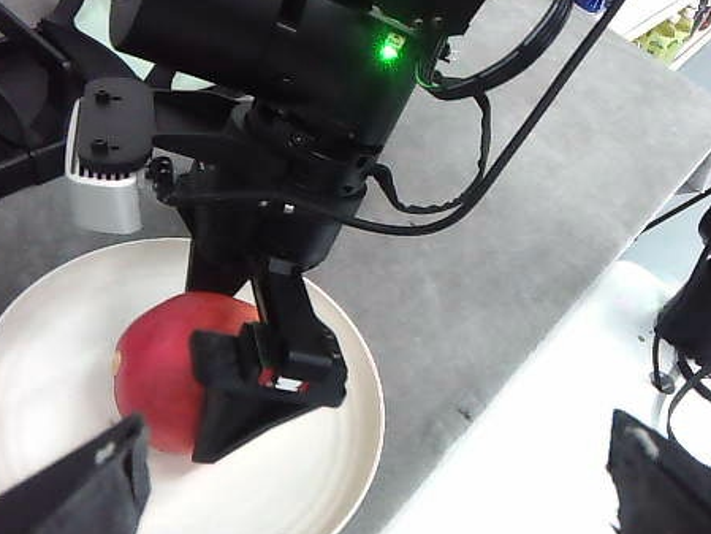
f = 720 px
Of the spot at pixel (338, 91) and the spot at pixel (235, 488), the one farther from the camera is the spot at pixel (235, 488).
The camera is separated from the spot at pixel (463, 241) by 21.3 inches.
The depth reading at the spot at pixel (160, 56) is 9.2 inches.
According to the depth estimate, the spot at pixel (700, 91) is 33.5 inches from the camera.
